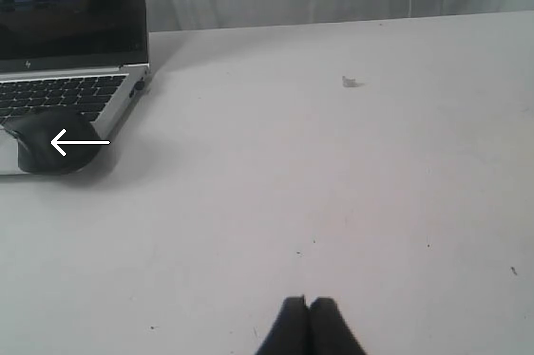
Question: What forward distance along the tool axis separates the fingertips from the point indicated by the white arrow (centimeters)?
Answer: Around 26.5 cm

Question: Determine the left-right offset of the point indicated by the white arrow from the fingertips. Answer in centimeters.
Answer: Left by 19.8 cm

